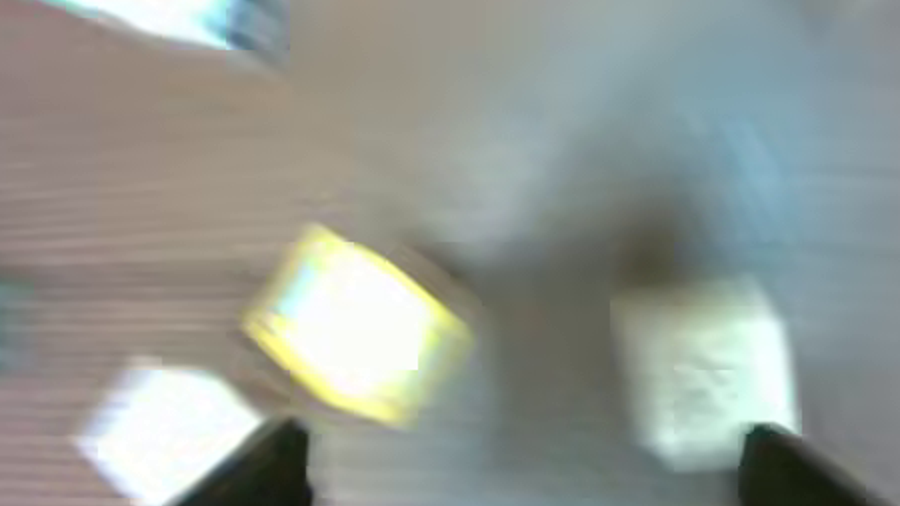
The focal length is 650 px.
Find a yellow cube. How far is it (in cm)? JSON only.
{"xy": [357, 323], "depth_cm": 14.5}
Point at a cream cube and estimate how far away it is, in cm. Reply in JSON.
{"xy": [703, 367], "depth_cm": 13.4}
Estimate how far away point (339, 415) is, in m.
0.179
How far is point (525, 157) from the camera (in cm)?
17.2
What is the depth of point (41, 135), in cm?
19.8
